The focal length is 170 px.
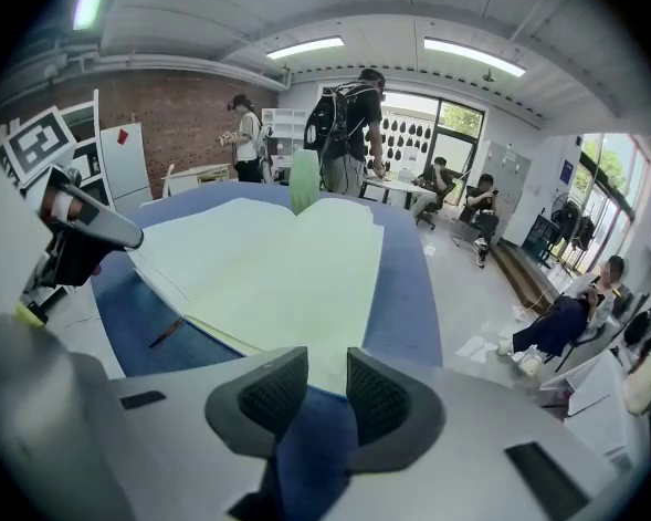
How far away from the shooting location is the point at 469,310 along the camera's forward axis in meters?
1.32

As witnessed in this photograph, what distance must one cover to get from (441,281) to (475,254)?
4.494 feet

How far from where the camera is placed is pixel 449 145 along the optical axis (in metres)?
2.75

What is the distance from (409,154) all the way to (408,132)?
71.4 cm

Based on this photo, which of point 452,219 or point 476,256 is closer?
point 476,256

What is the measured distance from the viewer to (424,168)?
3.24 meters

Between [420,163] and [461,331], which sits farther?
[420,163]

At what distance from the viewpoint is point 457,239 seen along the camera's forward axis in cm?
260.2

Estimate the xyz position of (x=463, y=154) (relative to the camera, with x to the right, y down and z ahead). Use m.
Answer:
(2.996, -2.341, 2.685)

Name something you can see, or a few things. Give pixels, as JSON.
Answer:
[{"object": "table", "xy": [409, 250]}]

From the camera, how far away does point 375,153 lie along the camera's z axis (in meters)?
1.14

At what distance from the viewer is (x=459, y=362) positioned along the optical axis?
920 millimetres

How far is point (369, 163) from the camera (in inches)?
146.02

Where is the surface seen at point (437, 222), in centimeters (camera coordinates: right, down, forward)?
(230.0, -79.0, 305.2)

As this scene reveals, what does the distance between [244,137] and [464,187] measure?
168.29 inches

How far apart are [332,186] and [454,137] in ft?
12.28

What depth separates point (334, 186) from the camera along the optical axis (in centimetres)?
116.9

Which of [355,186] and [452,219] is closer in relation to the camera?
[355,186]
